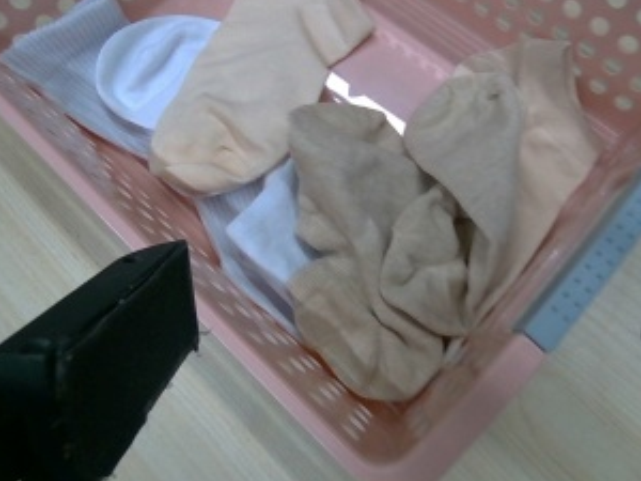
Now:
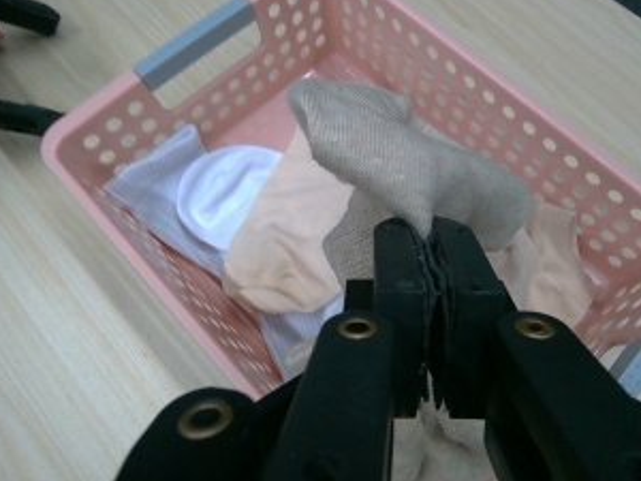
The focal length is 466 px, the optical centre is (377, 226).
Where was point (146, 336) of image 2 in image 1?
[75, 235]
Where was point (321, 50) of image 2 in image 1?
out of view
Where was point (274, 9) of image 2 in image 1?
out of view
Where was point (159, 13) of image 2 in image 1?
out of view
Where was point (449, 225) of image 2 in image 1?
moved
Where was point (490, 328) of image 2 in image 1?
on the gripper
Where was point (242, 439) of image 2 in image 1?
on the gripper
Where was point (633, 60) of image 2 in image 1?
out of view
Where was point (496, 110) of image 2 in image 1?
out of view
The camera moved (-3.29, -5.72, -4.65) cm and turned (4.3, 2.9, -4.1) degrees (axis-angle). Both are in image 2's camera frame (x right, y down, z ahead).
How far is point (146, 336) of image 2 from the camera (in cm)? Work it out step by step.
Same point in image 1: (75, 235)
Lens distortion: small
Corrected for the turn = (75, 235) rotated by (-4.3, -2.9, 4.1) degrees = (38, 248)
Disparity in x = 38 - 146 = -108 px
Pixels from centre = 38 - 377 = -339 px
Depth = (focal length · move right - pixels from centre · move ahead) / disparity = (466 · (-3.29) - (-339) · (-4.65)) / (-108) = (-1533.14 - 1576.35) / (-108) = -3109.49 / (-108) = 28.8 cm
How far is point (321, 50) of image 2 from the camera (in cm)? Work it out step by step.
Same point in image 1: out of view, so can't triangulate
Depth ≈ 35.0 cm
